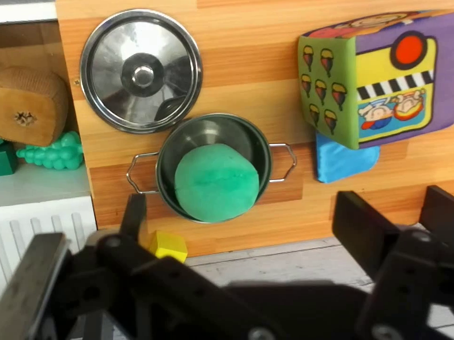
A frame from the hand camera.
**For a two-finger grasp, how wide is the green plush toy at column 215, row 175, in cm?**
~6.5 cm

